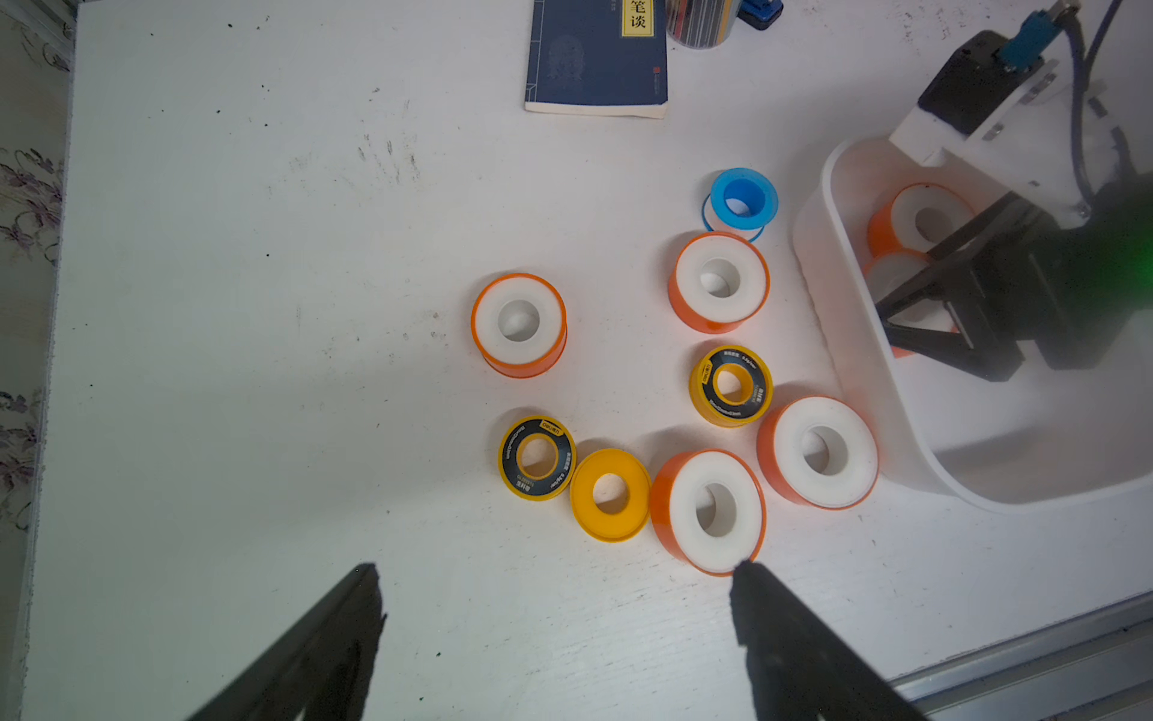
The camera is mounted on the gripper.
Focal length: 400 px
Is the 10 centimetres finger gap too small to fit the outermost orange roll located at (722,514)?
(A) No (B) Yes
(A)
Would a person carrying the orange-rimmed roll located at (518,309) over to the yellow roll located at (730,411) have to move it toward the right or the left side of the photo?
(A) right (B) left
(A)
With the gripper fingers opening to 11 centimetres, is the yellow roll located at (730,411) narrow enough to fit between them?
(A) Yes (B) No
(A)
Judging by the image, which way, down or up, should the outermost orange roll located at (722,514) go to reach the orange-rimmed roll located at (518,309)?
(A) up (B) down
(A)
Given that the orange-rimmed roll located at (518,309) won't move, must the outermost orange roll located at (722,514) go left or right to reach it?
(A) right (B) left
(B)
Is the orange-rimmed roll located at (518,309) too wide to go between the gripper's fingers at their full opening of 10 centimetres?
(A) No (B) Yes
(A)
